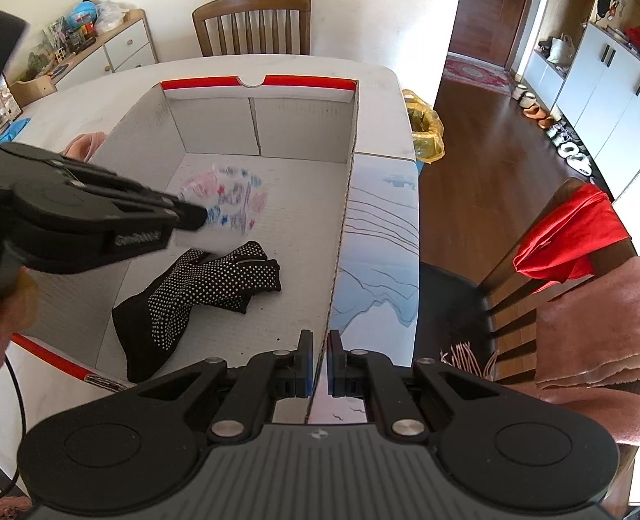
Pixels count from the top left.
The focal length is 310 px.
Where in the image can you see a black dotted glove? Return JSON. -> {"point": [202, 290]}
